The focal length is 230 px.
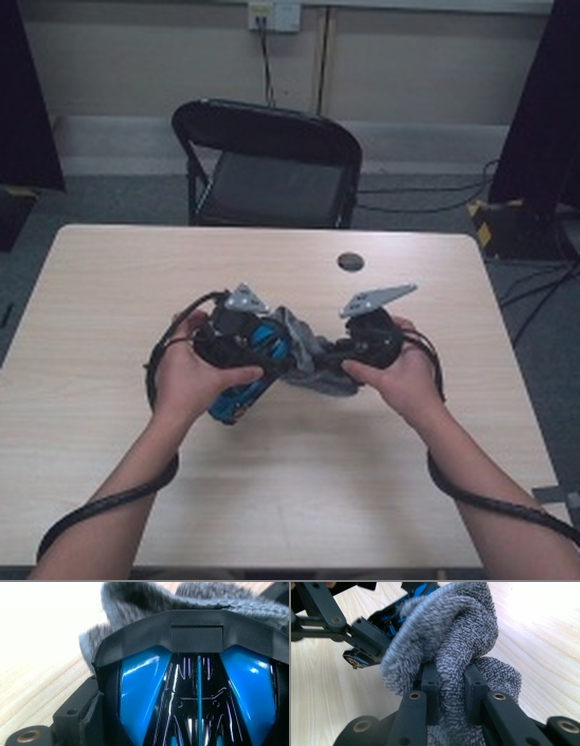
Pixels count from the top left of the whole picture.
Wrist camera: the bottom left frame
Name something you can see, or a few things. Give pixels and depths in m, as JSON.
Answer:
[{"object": "blue toy car", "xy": [199, 702], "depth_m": 0.072}]

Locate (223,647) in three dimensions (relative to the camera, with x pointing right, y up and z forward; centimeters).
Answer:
(2.5, 0.5, 7.1)

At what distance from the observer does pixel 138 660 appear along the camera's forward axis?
0.078m

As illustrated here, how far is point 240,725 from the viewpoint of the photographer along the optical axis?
0.230 ft

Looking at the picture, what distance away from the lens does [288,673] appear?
71 mm

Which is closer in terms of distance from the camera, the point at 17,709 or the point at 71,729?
the point at 71,729

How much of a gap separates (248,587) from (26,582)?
28.0cm

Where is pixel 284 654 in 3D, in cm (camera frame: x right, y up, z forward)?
(4.4, 0.3, 6.9)

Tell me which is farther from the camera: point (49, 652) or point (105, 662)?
point (49, 652)

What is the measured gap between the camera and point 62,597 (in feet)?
0.932

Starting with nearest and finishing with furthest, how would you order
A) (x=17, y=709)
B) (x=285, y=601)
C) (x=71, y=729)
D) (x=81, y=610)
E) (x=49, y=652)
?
(x=71, y=729) → (x=285, y=601) → (x=17, y=709) → (x=49, y=652) → (x=81, y=610)

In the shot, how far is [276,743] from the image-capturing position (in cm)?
7.1

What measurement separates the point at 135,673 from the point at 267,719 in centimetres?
4.6

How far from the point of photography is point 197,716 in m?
0.072

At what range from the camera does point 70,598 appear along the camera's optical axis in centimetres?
28.3

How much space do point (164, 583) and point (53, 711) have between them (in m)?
0.199

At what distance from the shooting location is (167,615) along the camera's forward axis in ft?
0.244
